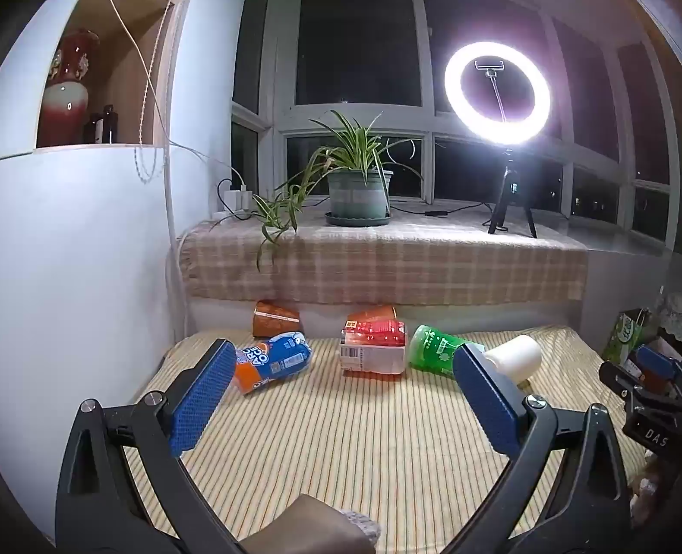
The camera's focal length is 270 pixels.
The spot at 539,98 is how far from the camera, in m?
0.369 metres
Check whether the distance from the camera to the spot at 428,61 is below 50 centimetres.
no
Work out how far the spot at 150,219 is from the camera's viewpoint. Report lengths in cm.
40.5 centimetres
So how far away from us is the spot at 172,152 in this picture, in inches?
16.9 inches
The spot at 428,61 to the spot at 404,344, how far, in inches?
48.9 inches
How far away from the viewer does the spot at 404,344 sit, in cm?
35.8 centimetres
